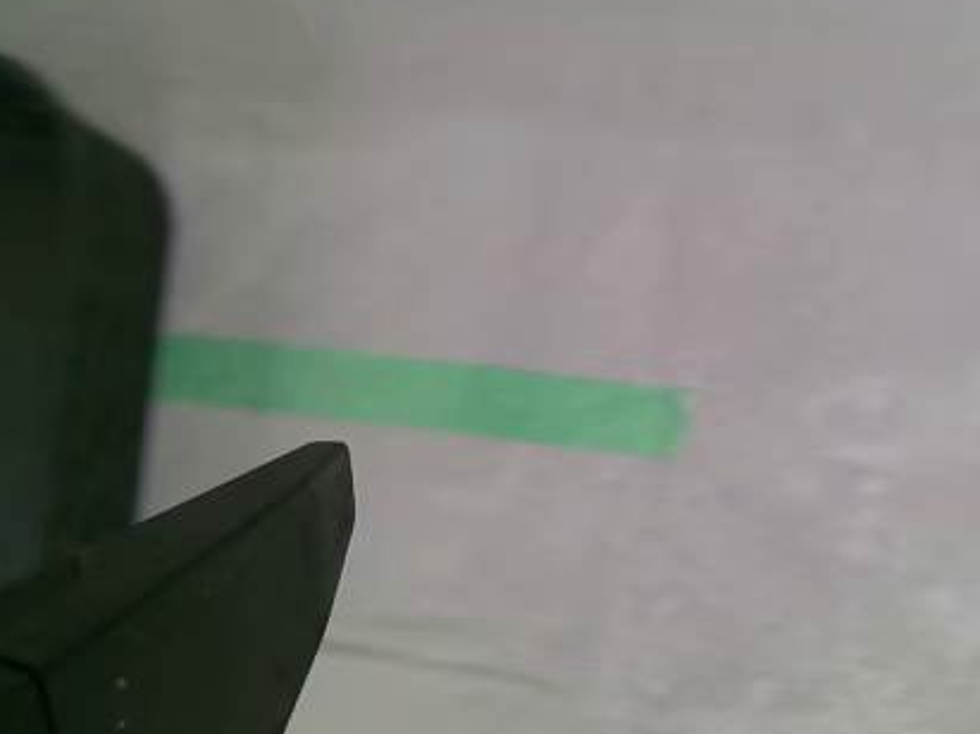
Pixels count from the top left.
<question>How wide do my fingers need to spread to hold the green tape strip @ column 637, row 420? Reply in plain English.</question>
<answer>The green tape strip @ column 637, row 420 is approximately 0.018m in width.</answer>
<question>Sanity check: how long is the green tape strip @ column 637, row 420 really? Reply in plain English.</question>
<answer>The overall length of the green tape strip @ column 637, row 420 works out to 0.145m.</answer>
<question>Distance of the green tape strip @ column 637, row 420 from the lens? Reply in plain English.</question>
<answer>Judging by eye, the green tape strip @ column 637, row 420 is 0.253m from the camera.</answer>
